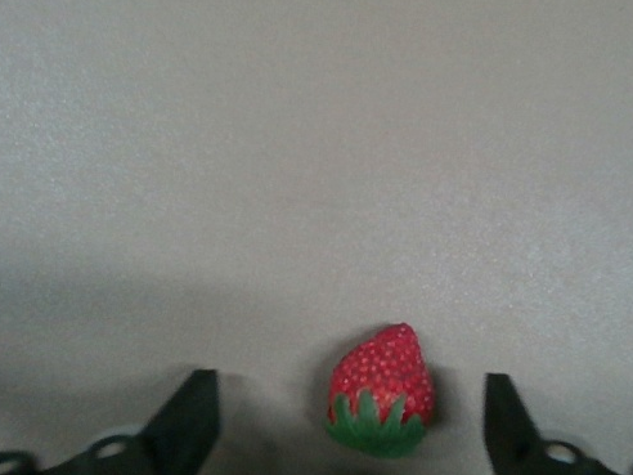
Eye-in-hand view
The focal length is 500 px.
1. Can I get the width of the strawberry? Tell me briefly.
0.029 meters
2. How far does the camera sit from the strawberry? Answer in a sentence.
That's 0.133 meters.
